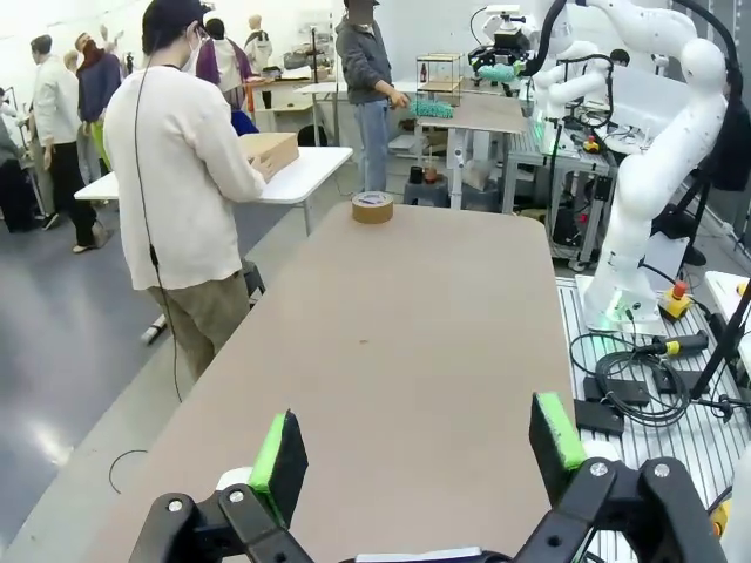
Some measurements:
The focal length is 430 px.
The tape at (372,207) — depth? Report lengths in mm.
About 1088 millimeters.

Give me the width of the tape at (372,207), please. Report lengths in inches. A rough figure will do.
About 4 inches.

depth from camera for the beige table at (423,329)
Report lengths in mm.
About 758 millimeters.

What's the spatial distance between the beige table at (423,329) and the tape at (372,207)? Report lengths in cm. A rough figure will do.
About 44 centimeters.

